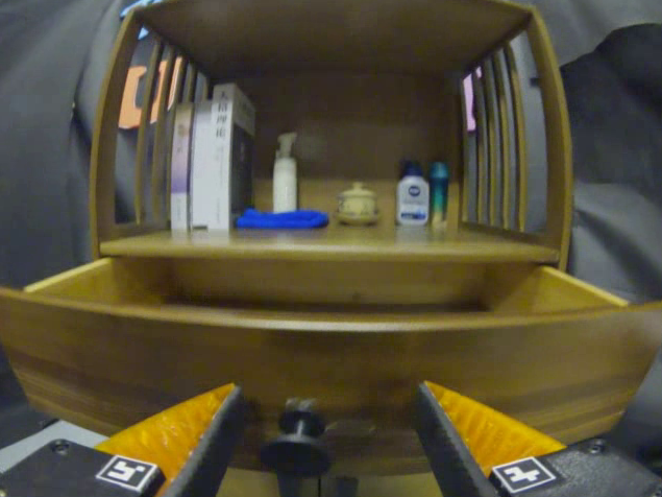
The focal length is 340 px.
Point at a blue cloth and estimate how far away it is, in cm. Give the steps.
Pixel: (301, 218)
Edges: (237, 218), (327, 218)
Span in the image = 327 - 237 = 90 px
Actual span ≈ 14.8 cm
Distance from the camera = focal length · actual span / span in the image = 340 · 14.8 / 90 = 55.9 cm
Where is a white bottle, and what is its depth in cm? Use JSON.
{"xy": [283, 171], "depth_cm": 61.6}
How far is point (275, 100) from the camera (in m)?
0.629
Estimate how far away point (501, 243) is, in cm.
39.0
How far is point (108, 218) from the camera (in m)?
0.332
